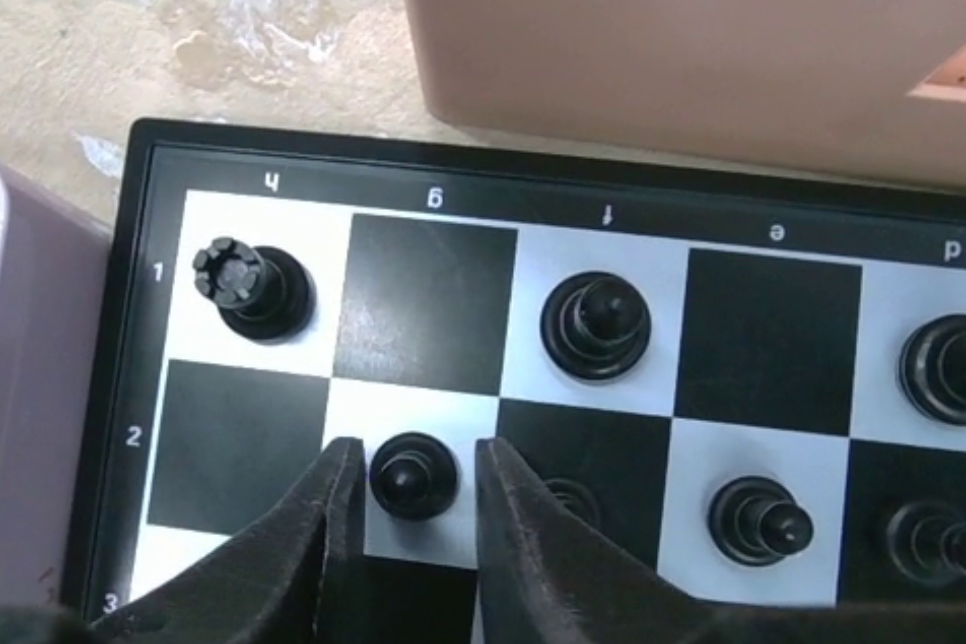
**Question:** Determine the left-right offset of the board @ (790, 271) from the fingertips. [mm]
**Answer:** 67 mm to the right.

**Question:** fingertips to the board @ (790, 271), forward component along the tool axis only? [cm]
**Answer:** I'd say 3.2 cm.

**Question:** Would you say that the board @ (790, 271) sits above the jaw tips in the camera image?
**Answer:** Yes.

